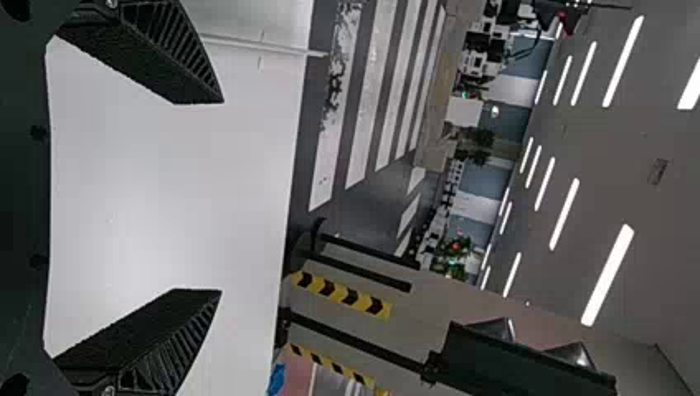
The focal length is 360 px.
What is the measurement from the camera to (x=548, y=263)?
5924mm

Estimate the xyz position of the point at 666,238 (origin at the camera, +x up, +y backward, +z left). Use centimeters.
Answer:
(-34.8, -292.9, -260.9)

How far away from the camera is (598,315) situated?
366.6cm

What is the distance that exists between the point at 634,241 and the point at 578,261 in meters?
1.353

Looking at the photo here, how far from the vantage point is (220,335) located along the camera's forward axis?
611 mm

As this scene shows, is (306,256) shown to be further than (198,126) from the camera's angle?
Yes

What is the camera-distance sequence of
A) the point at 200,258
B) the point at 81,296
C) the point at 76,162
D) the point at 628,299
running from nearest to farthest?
the point at 76,162 → the point at 81,296 → the point at 200,258 → the point at 628,299

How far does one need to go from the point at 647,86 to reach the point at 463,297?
351.2 centimetres

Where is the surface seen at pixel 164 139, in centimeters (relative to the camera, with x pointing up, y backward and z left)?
(6.4, -39.8, 20.8)

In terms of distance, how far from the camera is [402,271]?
3.207 meters

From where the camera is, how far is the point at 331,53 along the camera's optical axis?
2365mm

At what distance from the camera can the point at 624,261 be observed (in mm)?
3471

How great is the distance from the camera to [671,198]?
302.3 centimetres

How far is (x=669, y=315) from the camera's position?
260.7 centimetres

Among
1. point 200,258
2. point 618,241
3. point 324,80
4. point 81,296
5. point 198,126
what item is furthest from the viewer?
point 618,241

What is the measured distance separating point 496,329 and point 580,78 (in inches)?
300.29

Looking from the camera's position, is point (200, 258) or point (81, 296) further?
point (200, 258)

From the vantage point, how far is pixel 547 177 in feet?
26.018

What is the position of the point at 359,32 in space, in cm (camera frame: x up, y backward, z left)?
(125.2, -271.5, -6.8)

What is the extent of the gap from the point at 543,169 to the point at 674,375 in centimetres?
707.0

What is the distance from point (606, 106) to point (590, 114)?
748 mm

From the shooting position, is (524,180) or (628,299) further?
(524,180)

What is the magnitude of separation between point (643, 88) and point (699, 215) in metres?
2.353
